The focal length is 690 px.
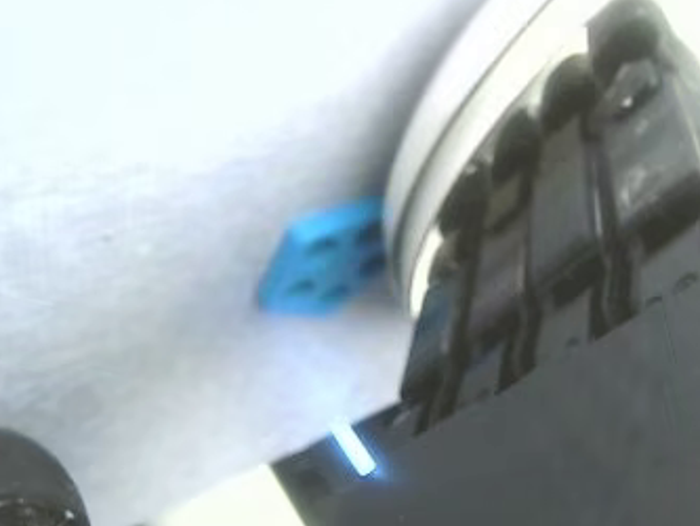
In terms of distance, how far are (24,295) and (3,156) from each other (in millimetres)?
45

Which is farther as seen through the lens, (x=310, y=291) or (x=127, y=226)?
(x=310, y=291)

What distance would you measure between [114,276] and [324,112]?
0.225ft

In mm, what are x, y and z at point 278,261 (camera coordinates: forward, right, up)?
(222, -22, 0)

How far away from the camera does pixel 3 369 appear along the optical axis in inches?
7.52

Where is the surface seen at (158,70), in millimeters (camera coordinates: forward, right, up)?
(144, -37, 38)

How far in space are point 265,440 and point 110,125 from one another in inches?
8.89

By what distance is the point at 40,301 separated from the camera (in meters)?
0.18

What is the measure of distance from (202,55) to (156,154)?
0.088 ft

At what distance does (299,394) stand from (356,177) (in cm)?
14.4

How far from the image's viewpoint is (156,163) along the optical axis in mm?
164

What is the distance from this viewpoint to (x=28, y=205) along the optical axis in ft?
0.50

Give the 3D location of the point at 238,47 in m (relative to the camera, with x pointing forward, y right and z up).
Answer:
(0.150, -0.023, 0.045)

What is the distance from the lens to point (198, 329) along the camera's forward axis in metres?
0.23

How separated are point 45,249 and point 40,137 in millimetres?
34

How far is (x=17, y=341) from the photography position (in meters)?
0.19

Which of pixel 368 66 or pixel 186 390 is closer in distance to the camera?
pixel 368 66

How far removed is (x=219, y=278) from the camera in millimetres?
217

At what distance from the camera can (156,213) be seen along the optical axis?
6.98 inches

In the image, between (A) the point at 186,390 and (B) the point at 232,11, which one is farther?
(A) the point at 186,390

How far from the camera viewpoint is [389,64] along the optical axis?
0.596 feet
